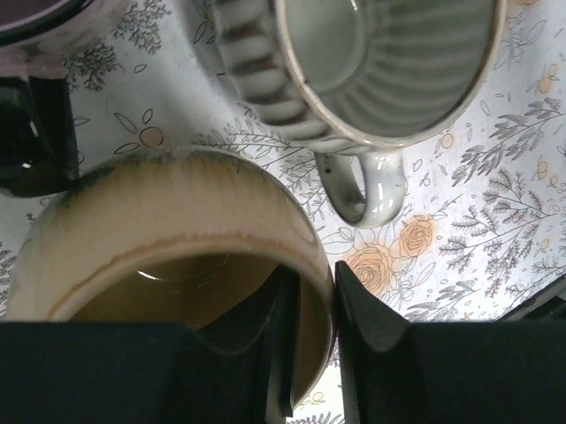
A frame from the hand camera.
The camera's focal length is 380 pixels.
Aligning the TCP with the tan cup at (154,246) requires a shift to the left.
